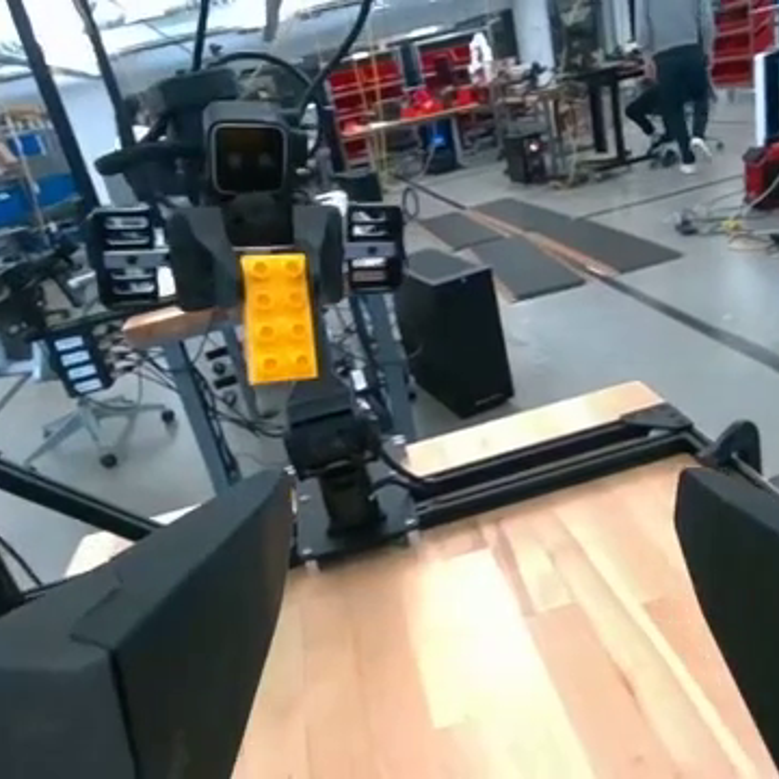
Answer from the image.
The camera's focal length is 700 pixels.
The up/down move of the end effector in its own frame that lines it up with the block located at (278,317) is 0.04 meters down.
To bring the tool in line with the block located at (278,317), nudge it left.
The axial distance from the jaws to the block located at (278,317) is 0.26 meters.
